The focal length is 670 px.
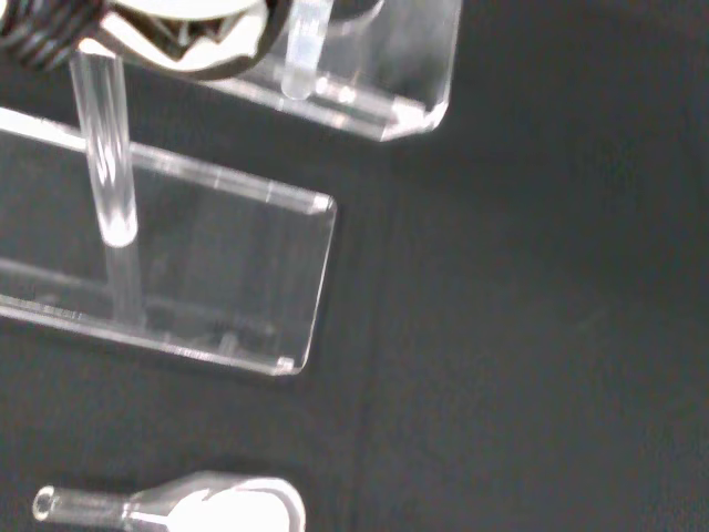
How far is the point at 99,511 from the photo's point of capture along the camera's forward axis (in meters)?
0.28

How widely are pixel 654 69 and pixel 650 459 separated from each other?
28.3 centimetres

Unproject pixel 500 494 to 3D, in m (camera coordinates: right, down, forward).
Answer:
(0.069, 0.111, 0.332)

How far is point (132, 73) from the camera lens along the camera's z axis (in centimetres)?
37.5

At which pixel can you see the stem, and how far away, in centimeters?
[302,49], 17.1 centimeters

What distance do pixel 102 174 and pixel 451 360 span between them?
0.630 ft

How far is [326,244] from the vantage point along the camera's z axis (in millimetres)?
362

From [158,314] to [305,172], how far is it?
114 mm

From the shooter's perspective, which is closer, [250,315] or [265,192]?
[250,315]

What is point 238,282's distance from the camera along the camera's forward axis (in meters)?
0.34

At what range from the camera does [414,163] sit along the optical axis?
1.315 feet

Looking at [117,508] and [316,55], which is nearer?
[316,55]

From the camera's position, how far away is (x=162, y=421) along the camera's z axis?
11.99 inches

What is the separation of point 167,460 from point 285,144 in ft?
0.59

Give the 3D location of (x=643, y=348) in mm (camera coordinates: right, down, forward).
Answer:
(163, 47, 390)

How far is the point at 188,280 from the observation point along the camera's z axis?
1.095ft

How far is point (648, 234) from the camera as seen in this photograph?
42.6 centimetres
